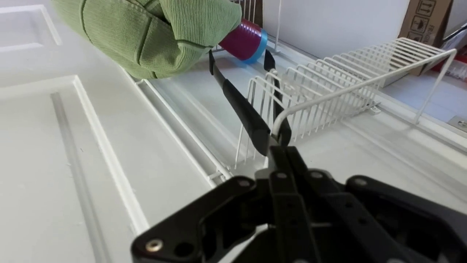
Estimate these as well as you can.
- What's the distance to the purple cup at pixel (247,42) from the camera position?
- About 50.6 centimetres from the camera.
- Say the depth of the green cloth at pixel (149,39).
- 35.8 centimetres.
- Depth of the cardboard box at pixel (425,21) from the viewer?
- I'd estimate 82.7 centimetres.
